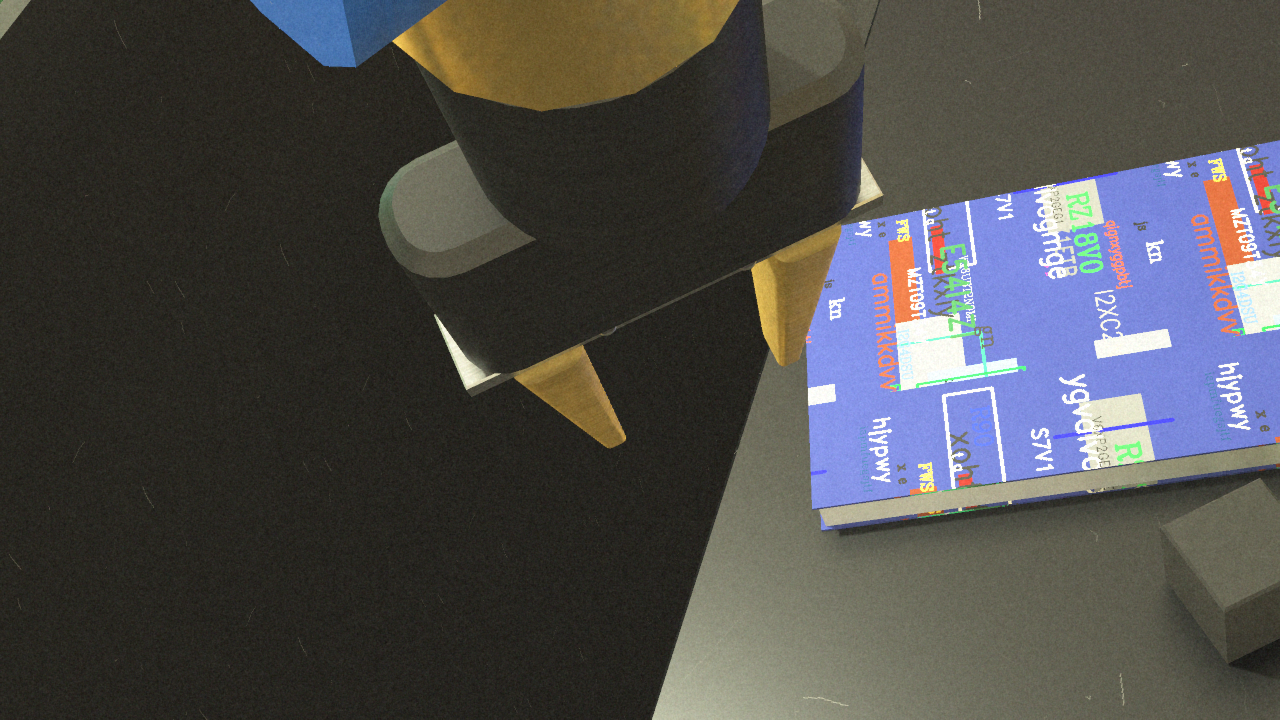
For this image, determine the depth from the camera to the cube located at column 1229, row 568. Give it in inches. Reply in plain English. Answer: In this image, the depth of the cube located at column 1229, row 568 is roughly 19.1 inches.
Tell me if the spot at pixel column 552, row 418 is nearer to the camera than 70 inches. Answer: yes
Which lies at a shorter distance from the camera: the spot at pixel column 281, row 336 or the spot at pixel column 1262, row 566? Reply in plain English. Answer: For the spot at pixel column 281, row 336 versus the spot at pixel column 1262, row 566, closer to the camera is the spot at pixel column 1262, row 566.
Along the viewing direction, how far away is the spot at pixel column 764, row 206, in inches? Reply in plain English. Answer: The distance from the camera to the spot at pixel column 764, row 206 is 11.7 inches.
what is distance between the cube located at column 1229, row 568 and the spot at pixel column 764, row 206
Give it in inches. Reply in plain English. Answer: The spot at pixel column 764, row 206 lies at a distance from the cube located at column 1229, row 568 of about 10.7 inches.
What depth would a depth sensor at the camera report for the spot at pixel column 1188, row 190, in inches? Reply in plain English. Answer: From the lens, the spot at pixel column 1188, row 190 is about 24.2 inches away.
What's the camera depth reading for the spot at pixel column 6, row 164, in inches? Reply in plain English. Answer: The photo places the spot at pixel column 6, row 164 at a depth of 28.0 inches.
